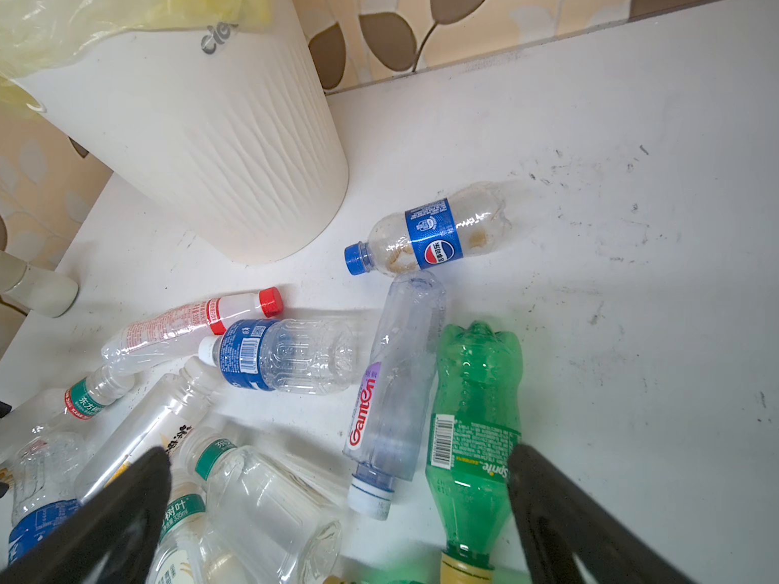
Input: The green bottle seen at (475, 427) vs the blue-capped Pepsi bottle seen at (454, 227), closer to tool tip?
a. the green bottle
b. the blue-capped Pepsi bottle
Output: a. the green bottle
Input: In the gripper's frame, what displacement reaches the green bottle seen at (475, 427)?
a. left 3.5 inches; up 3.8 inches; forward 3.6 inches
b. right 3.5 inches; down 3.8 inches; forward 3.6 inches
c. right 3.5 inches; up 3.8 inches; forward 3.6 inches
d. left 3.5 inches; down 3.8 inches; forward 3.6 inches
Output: b. right 3.5 inches; down 3.8 inches; forward 3.6 inches
